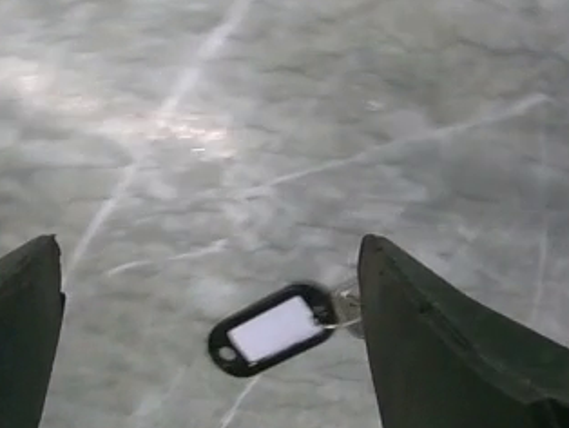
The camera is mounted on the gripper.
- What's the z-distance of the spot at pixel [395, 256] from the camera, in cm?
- Along the camera's viewing axis, the spot at pixel [395, 256] is 13.3 cm out.
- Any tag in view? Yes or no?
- Yes
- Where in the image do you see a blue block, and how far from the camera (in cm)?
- I can't see the blue block here.
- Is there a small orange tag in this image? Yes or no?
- No
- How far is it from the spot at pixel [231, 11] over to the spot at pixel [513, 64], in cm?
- The spot at pixel [513, 64] lies at a distance from the spot at pixel [231, 11] of about 8.1 cm.
